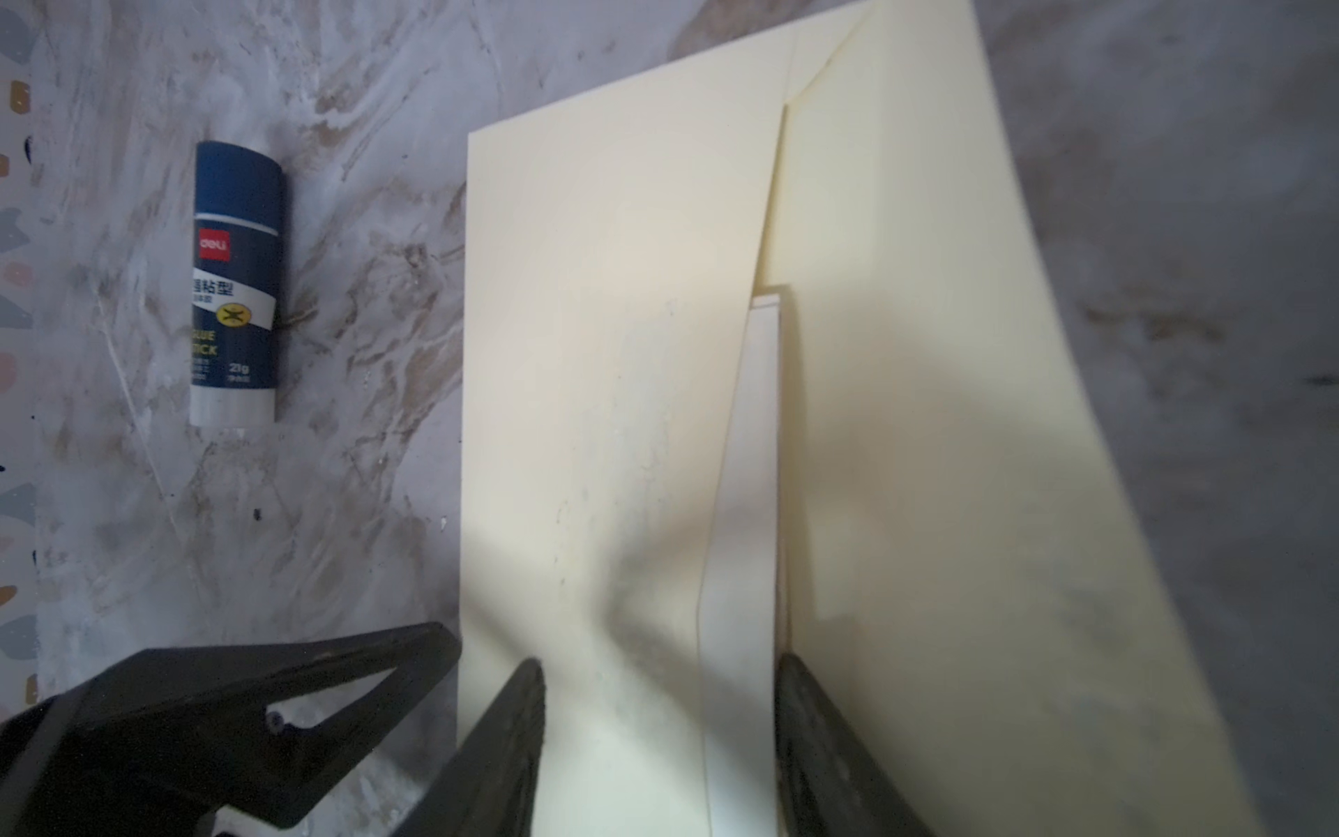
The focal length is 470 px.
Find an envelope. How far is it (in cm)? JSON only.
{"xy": [797, 167], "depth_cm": 9.3}
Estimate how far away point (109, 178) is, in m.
0.29
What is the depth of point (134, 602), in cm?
28.2
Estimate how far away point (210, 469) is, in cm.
22.9
